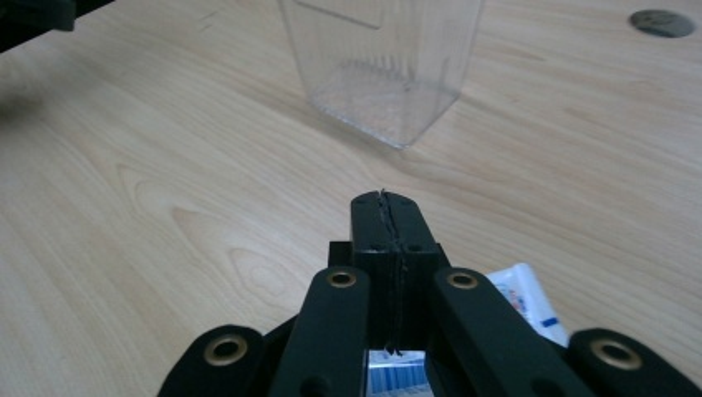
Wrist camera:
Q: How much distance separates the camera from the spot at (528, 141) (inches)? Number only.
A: 10
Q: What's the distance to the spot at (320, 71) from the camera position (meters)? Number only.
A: 0.25
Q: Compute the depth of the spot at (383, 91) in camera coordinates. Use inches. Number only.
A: 9
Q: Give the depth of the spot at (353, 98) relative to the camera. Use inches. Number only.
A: 10
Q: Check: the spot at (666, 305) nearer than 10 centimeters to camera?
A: No.
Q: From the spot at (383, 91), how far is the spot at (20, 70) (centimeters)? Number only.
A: 39
